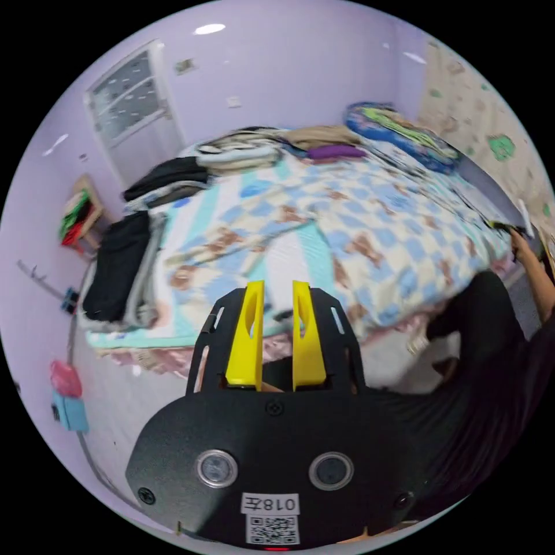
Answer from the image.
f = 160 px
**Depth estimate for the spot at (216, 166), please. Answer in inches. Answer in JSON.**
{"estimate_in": 23.8}

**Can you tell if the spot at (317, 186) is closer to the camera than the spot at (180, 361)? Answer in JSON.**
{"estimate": false}

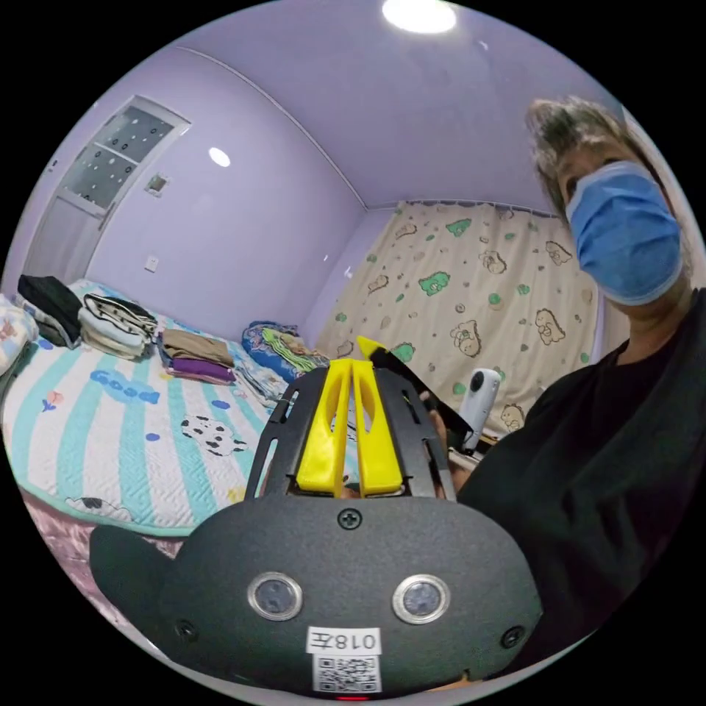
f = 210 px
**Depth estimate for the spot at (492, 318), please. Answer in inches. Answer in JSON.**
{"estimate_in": 53.5}

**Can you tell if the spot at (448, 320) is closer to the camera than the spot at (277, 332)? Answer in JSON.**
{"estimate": true}

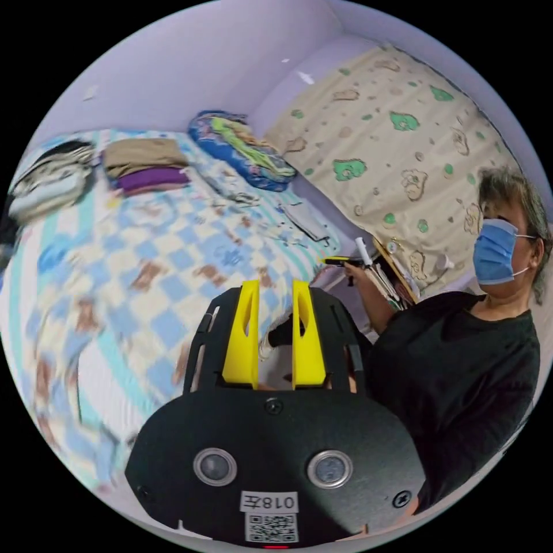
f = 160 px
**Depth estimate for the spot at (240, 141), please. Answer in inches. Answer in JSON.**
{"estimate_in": 39.9}

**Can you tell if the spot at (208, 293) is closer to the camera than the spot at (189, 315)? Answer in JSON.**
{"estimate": false}

